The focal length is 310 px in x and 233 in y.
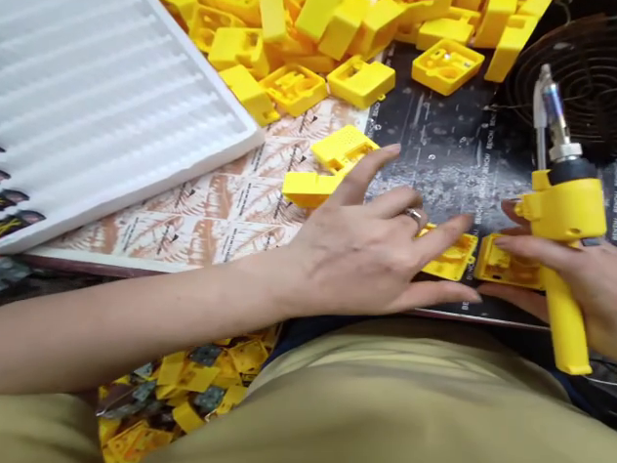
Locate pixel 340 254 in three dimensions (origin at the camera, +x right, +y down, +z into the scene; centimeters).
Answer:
(1.7, 1.6, 16.6)

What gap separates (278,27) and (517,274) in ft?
1.02

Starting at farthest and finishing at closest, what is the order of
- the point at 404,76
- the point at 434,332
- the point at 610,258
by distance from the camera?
the point at 434,332, the point at 404,76, the point at 610,258

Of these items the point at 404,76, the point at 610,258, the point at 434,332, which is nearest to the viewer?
the point at 610,258

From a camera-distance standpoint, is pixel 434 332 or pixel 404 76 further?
pixel 434 332

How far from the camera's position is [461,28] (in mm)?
246

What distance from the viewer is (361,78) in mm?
258

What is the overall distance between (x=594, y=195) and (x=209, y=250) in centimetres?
26.1

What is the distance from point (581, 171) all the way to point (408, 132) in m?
0.16

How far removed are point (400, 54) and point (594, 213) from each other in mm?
267

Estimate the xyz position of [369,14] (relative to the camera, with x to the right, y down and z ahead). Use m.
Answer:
(0.048, -0.225, 0.235)

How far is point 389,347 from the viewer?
0.939ft

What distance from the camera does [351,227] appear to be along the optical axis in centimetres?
16.7

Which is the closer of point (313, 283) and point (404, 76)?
point (313, 283)

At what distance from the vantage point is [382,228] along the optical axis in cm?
16.3

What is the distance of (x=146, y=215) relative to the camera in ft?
0.97

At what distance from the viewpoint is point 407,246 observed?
0.530 ft

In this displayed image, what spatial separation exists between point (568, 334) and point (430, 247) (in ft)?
0.34

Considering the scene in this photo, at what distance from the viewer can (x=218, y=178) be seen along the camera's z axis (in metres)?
0.29

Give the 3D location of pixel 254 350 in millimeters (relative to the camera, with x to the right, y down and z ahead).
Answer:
(-74, 229, 475)

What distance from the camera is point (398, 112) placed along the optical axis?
0.26 metres

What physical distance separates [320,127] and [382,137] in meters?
0.06
